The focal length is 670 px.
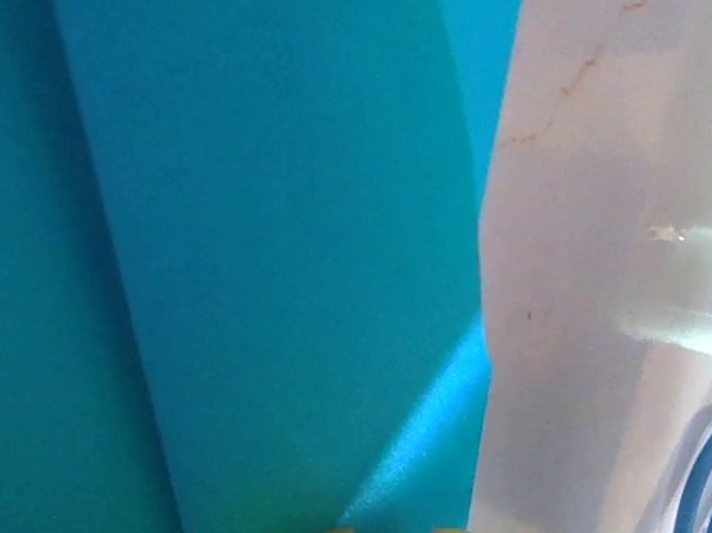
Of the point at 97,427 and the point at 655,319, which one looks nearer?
the point at 97,427

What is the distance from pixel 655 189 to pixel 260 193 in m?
0.14

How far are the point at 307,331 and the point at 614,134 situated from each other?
99mm

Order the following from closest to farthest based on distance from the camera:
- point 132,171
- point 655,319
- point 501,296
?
1. point 132,171
2. point 501,296
3. point 655,319

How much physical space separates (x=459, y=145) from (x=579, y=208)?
56 millimetres

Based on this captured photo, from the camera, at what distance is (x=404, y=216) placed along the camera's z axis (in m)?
0.09

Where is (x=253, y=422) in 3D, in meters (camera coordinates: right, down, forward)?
(-0.012, 0.019, 0.080)

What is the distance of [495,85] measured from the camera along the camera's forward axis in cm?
10.2

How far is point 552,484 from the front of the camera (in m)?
0.17

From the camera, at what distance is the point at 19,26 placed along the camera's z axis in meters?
0.06

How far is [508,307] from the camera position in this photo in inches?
5.07

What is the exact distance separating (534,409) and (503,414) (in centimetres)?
1.5

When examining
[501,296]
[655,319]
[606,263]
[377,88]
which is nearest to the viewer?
[377,88]

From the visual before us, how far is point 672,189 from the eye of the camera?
0.19m

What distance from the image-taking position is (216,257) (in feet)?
0.24

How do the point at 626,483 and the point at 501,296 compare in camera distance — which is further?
the point at 626,483

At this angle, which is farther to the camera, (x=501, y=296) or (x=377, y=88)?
(x=501, y=296)

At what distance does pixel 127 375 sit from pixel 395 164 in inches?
1.74

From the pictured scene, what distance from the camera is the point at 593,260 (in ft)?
0.52

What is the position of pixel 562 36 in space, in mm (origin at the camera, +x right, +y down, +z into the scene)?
(37, -41, 121)

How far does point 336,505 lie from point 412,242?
39 millimetres

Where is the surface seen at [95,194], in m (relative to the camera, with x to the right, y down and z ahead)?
(-0.024, -0.007, 0.063)

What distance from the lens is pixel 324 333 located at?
0.09 meters
